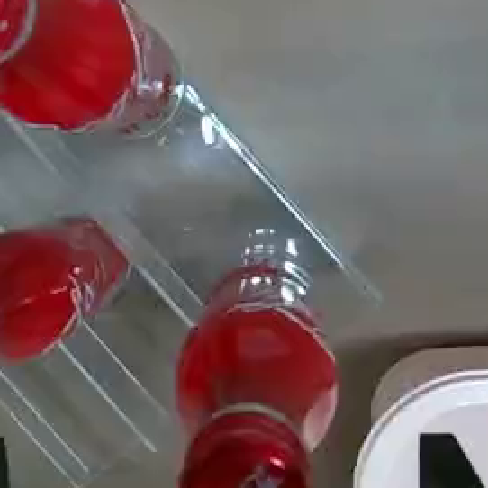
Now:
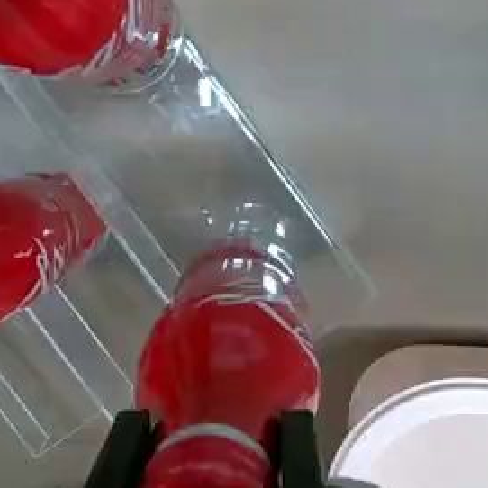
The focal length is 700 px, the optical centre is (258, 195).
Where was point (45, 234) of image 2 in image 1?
[76, 272]
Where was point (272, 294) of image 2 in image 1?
[290, 301]
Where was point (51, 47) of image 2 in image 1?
[76, 107]
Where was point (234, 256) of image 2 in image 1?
[252, 275]
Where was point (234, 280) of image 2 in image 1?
[255, 293]
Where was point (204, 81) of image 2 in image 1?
[206, 121]
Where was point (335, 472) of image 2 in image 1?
[361, 470]
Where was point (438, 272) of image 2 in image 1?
[442, 278]
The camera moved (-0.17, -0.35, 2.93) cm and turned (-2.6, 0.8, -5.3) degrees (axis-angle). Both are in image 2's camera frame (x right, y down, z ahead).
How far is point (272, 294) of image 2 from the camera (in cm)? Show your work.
Same point in image 1: (290, 301)
Lens distortion: small
Without the rotation = (290, 301) rotated by (2.6, -0.8, 5.3) degrees = (272, 271)
Shift in y = 271 - 294 = -23 px
Pixels from centre = 271 - 195 = 76 px
Depth = (focal length · move down - pixels from centre · move ahead) / shift = (700 · (-0.35) - 76 · 2.93) / (-23) = (-245 - 222.68) / (-23) = -467.68 / (-23) = 20.3 cm
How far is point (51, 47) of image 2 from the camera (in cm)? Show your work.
Same point in image 1: (76, 107)
Lens distortion: small
Without the rotation = (76, 107) rotated by (2.6, -0.8, 5.3) degrees = (75, 57)
Shift in x = 75 - 51 = 24 px
Pixels from centre = 75 - 258 = -183 px
Depth = (focal length · move right - pixels from centre · move ahead) / shift = (700 · (-0.17) - (-183) · 2.93) / 24 = (-119 - (-536.19)) / 24 = 417.19 / 24 = 17.4 cm
